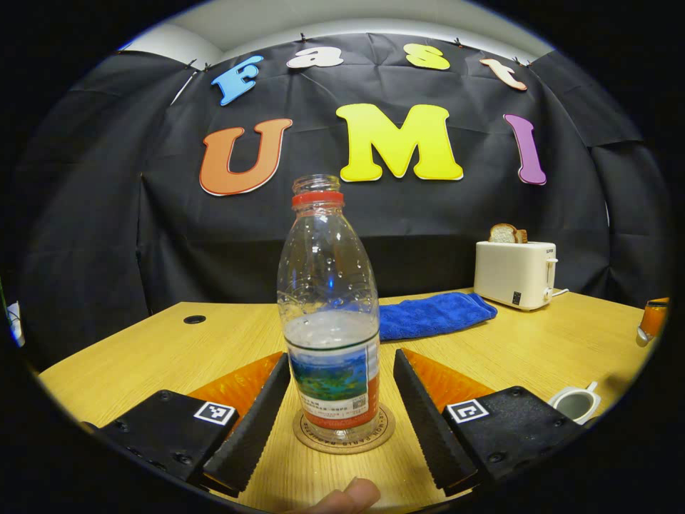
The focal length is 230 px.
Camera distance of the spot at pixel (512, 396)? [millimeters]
About 61 mm.
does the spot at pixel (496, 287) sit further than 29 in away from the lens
No.
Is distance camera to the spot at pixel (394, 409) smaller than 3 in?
No.
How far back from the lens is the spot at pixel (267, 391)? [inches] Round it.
About 4 in.
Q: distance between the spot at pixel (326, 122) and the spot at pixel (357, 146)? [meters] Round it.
About 0.13 m.
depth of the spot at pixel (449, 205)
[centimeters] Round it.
About 52 cm.
